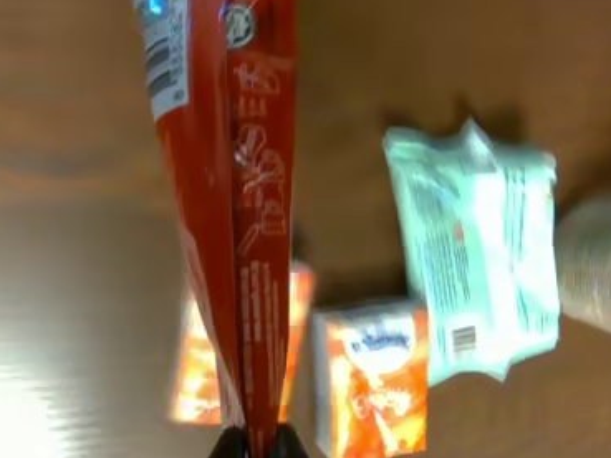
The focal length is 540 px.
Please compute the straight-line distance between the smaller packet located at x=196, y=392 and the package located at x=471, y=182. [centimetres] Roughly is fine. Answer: 15
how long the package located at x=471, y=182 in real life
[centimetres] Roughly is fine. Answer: 13
